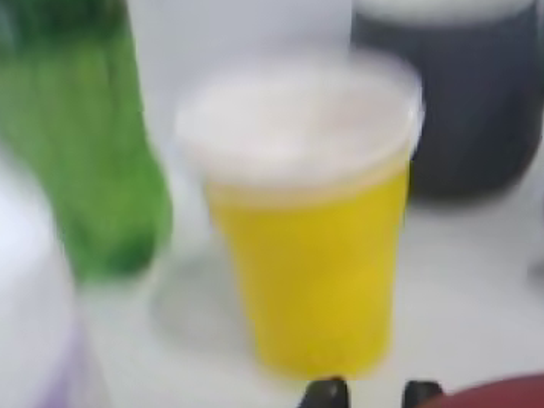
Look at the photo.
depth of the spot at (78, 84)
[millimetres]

The camera is 266 mm from the spot at (78, 84).

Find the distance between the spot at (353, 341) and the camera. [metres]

Estimated at 0.236 m.

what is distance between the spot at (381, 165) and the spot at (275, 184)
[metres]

Around 0.031 m.

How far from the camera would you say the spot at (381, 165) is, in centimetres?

It's 21.0 cm away.

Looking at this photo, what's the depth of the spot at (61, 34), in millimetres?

Its depth is about 257 mm.

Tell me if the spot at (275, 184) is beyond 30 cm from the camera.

No

